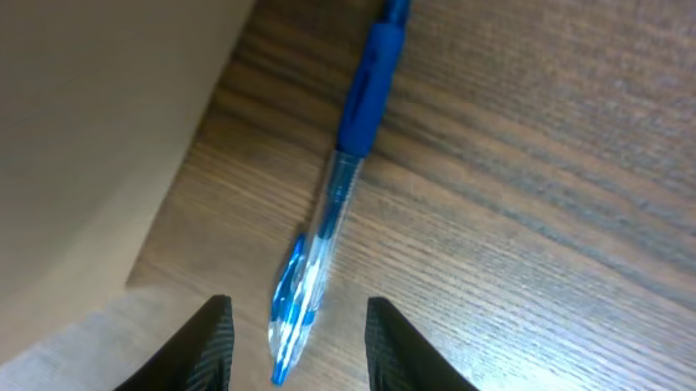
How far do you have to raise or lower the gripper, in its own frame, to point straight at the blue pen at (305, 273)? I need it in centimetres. 2.1 cm down.
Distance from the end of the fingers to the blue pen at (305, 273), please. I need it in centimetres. About 4.5 cm.
